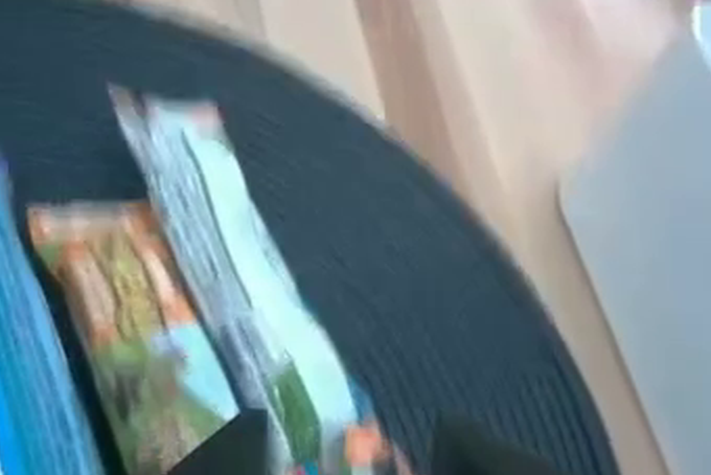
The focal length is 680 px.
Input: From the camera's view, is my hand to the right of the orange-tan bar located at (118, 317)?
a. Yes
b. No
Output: a
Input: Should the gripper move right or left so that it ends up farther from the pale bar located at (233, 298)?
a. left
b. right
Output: b
